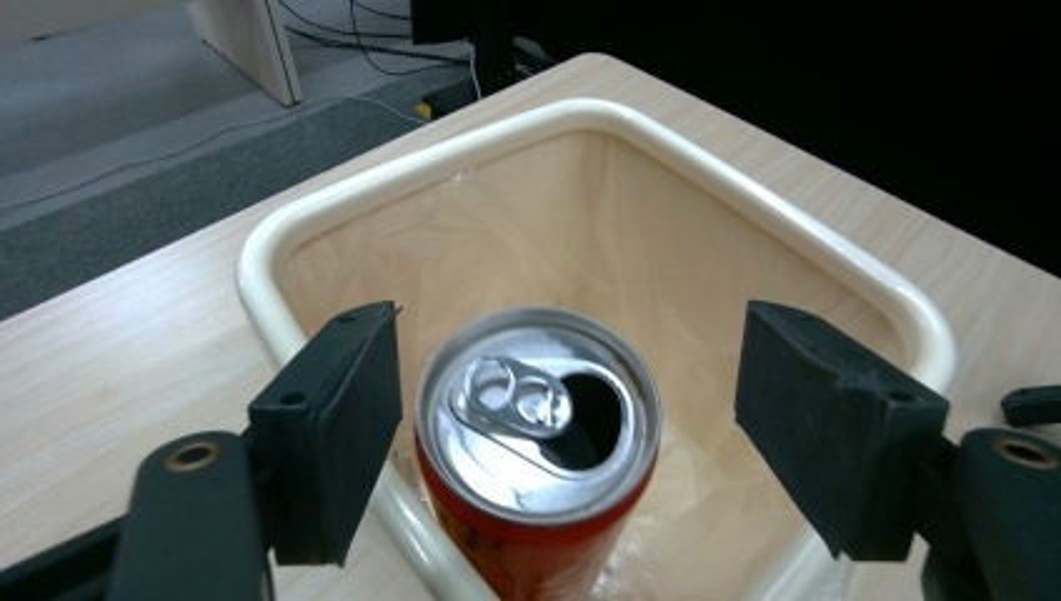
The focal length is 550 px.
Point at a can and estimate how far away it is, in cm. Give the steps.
Location: (539, 419)
Endpoints: (419, 453), (656, 453)
Apparent size = 656 - 419 = 237 px
Actual size: about 5.1 cm
Distance from the camera = focal length * actual size / apparent size = 550 * 5.1 / 237 = 11.8 cm
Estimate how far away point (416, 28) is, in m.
1.514
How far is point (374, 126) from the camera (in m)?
1.490
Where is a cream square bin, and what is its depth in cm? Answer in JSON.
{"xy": [564, 209], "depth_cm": 23.5}
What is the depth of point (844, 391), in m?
0.073
